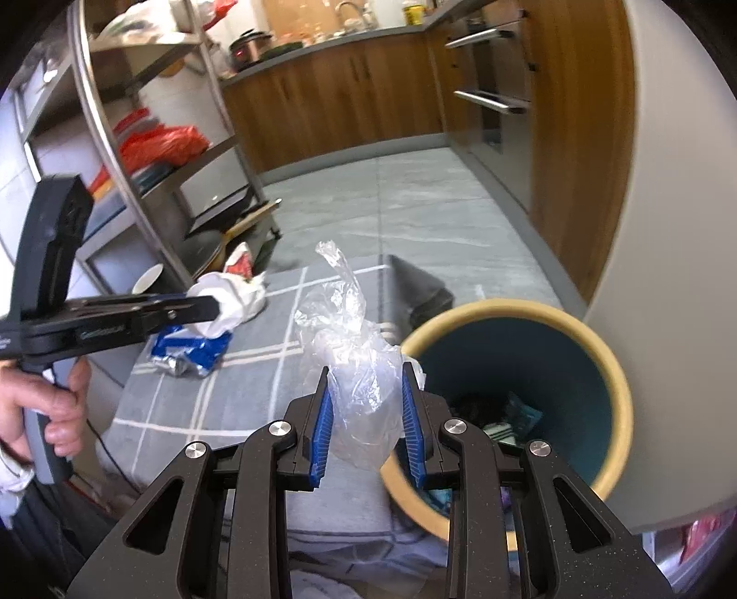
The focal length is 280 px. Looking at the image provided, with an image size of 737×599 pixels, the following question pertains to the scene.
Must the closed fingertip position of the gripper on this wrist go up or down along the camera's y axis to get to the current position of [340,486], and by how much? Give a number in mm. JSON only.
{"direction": "down", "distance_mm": 138}

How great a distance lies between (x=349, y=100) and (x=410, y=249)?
1.108 meters

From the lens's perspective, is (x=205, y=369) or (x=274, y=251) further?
(x=274, y=251)

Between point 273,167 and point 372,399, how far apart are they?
6.088ft

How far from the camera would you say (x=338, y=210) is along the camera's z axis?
3.767 feet

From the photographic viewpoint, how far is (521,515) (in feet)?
0.176

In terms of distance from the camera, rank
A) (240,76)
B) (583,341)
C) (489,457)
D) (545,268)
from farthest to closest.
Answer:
(240,76) → (545,268) → (583,341) → (489,457)

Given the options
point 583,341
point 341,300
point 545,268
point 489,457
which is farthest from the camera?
point 545,268

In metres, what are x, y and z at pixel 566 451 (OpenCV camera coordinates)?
(0.256, 0.190, 0.266)

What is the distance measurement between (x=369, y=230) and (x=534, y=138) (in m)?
0.629

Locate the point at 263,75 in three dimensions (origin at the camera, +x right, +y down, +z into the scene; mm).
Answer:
(-608, -1316, 1144)

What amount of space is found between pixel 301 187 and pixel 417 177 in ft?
2.168

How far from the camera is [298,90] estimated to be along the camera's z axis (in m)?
1.237

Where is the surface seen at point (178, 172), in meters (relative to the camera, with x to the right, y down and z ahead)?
(-0.458, -0.317, 0.512)

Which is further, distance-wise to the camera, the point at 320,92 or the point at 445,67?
the point at 320,92

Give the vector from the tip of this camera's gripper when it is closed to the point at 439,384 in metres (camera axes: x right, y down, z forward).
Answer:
(0.088, 0.066, 0.216)

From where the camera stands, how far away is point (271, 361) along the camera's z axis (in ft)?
1.197

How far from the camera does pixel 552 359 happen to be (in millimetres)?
289

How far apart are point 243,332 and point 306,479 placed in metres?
0.397

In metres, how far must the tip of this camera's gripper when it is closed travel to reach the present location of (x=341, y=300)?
0.044

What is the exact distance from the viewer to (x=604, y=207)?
1.076 feet

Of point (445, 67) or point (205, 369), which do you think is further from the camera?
point (445, 67)

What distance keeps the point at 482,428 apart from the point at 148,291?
59.8 cm

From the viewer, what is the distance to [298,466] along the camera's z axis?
0.066 meters

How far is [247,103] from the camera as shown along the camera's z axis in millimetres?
1265

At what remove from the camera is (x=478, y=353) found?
13.21 inches

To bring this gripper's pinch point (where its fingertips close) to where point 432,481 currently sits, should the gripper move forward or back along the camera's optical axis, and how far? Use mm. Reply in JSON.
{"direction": "back", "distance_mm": 66}
